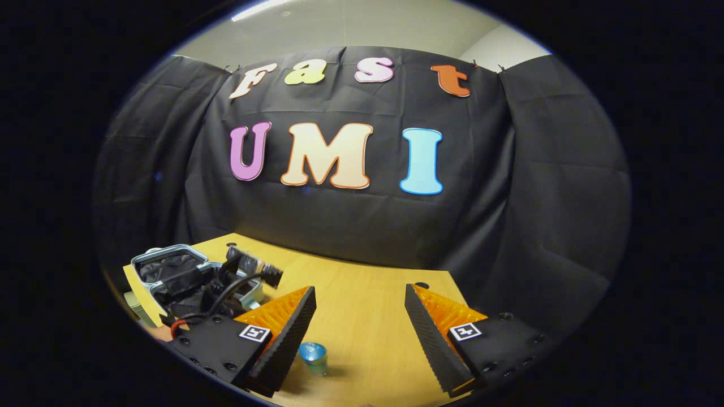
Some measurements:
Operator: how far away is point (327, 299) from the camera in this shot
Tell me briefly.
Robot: Maybe 481 mm.
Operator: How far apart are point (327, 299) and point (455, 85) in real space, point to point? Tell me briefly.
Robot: About 1228 mm, straight-line.
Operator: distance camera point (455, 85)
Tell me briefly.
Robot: 657 mm, roughly.
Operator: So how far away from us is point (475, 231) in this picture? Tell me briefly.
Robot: 752 mm, roughly.
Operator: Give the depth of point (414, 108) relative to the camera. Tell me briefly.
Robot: The camera is 699 mm from point (414, 108).
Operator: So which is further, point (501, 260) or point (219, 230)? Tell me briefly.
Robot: Point (219, 230) sits farther back.
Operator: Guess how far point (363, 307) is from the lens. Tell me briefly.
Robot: About 462 mm.
